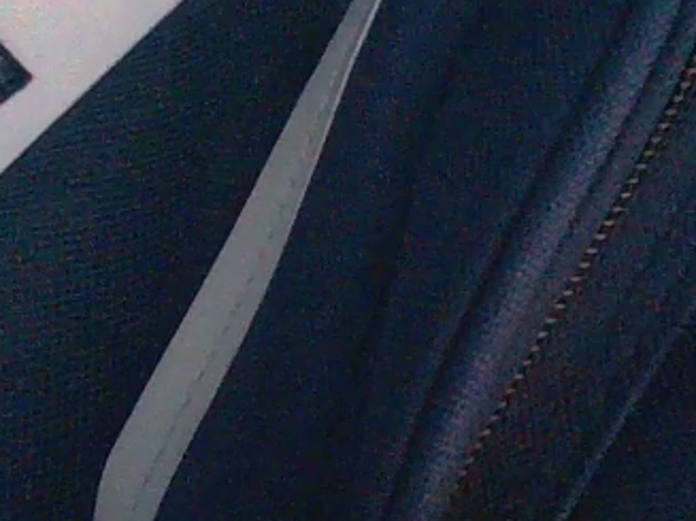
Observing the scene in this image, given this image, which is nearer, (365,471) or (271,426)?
(365,471)

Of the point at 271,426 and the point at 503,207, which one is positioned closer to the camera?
the point at 503,207

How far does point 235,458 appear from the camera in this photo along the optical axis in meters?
0.105

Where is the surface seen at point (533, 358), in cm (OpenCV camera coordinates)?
(1.7, 0.9, 7.7)

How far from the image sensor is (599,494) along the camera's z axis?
9.3 centimetres

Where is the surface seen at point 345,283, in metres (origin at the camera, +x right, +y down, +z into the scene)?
(0.000, 0.003, 0.097)

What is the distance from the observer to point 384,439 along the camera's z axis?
74 millimetres

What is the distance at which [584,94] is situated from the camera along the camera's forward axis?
76 mm

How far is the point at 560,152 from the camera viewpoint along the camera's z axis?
0.245ft

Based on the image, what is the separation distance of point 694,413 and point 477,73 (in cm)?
4.6

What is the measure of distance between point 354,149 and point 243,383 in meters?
0.033

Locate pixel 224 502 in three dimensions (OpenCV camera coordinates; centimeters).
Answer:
(-1.6, 3.1, 10.4)

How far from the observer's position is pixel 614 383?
8.2cm

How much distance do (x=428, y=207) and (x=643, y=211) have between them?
0.068 feet

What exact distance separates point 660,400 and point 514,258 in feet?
0.117

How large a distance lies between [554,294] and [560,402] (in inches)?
0.49

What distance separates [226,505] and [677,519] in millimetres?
54

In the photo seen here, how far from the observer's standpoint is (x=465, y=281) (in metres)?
0.075

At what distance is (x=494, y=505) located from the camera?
0.268 feet

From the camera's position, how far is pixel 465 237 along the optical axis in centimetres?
7.7
